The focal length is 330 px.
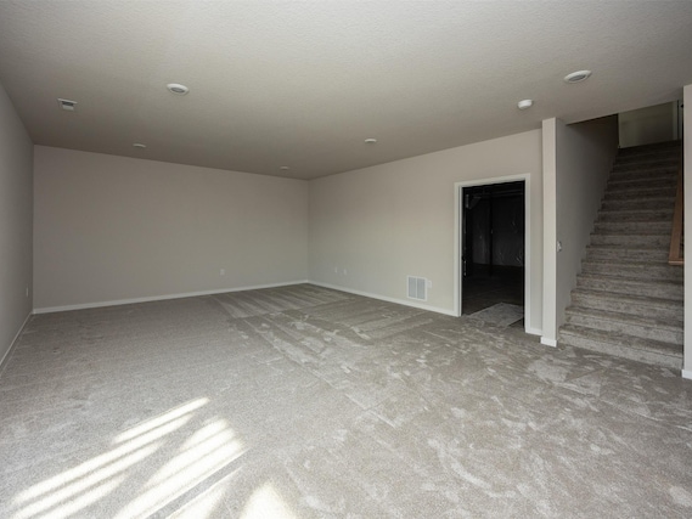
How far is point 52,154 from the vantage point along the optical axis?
15.7ft

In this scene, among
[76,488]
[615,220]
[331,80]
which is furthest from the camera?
[615,220]

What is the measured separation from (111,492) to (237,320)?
3.09m

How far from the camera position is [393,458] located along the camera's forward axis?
1803 mm

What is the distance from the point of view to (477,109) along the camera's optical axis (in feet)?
11.1

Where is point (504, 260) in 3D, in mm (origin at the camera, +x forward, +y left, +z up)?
(10268, -4850, -37)

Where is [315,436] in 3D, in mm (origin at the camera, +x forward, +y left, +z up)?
(1982, 187, -1076)

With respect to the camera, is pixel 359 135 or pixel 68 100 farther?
pixel 359 135

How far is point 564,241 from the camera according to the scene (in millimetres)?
3857

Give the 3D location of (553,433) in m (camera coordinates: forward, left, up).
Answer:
(2.06, -1.27, -1.07)

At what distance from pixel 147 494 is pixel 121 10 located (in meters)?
2.58

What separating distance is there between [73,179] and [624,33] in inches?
262

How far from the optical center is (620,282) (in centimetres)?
389

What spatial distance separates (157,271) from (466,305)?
5.45 metres

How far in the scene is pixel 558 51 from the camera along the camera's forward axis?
7.69 ft

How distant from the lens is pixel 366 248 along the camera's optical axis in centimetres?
636

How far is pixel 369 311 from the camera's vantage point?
5.12 metres

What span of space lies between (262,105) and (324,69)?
0.93 m

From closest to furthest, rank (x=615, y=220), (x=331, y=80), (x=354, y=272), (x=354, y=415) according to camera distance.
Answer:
(x=354, y=415), (x=331, y=80), (x=615, y=220), (x=354, y=272)

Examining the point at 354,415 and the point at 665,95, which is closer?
the point at 354,415

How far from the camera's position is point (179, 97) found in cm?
301

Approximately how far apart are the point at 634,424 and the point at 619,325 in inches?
70.8

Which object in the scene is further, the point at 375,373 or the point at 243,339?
the point at 243,339
